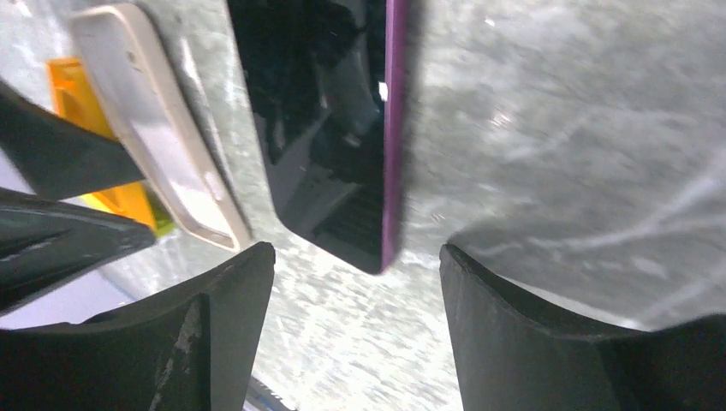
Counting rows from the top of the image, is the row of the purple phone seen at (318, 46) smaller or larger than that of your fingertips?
Smaller.
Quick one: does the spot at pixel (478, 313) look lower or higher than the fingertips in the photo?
Lower.
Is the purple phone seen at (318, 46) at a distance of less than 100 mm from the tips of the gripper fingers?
Yes.
